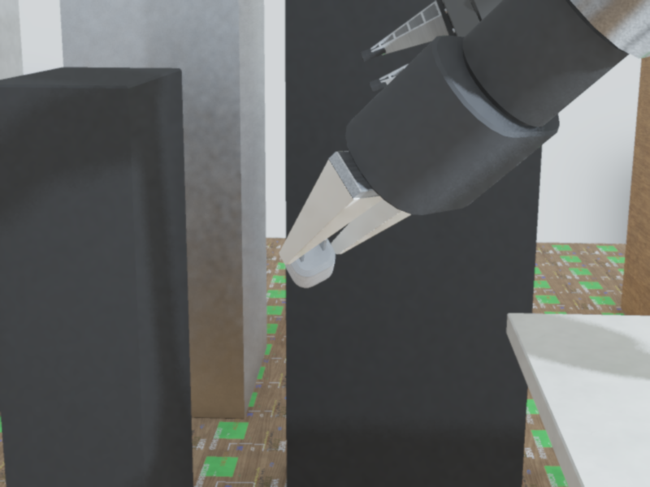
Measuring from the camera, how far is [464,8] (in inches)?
37.73

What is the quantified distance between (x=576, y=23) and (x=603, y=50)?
0.016 meters

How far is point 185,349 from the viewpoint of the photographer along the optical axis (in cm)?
206.2

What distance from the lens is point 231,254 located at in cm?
280.7

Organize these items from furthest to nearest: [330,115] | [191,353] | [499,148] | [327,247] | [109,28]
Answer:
[191,353], [109,28], [330,115], [327,247], [499,148]

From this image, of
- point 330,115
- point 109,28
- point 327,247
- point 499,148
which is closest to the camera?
point 499,148

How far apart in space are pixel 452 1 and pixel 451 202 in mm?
573

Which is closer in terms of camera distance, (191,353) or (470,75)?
(470,75)

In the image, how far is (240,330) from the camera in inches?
112.66

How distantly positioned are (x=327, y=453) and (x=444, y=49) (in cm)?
195.3

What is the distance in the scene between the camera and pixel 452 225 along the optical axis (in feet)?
6.998

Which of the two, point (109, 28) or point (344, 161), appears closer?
point (344, 161)

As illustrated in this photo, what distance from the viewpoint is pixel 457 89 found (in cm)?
39.6

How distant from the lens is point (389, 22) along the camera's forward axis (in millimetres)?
2037

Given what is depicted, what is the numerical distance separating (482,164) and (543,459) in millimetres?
2410

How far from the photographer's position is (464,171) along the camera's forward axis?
16.44 inches

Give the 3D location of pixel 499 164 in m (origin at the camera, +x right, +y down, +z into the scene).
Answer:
(0.077, -0.035, 0.433)

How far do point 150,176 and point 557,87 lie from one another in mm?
1368

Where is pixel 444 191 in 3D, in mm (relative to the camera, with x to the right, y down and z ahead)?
(52, -23, 428)

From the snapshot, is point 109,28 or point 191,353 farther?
point 191,353

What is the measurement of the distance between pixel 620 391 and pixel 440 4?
1.477ft

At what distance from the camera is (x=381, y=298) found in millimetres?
2181

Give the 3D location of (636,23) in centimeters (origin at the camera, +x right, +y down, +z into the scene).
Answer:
(11.8, -8.4, 37.0)
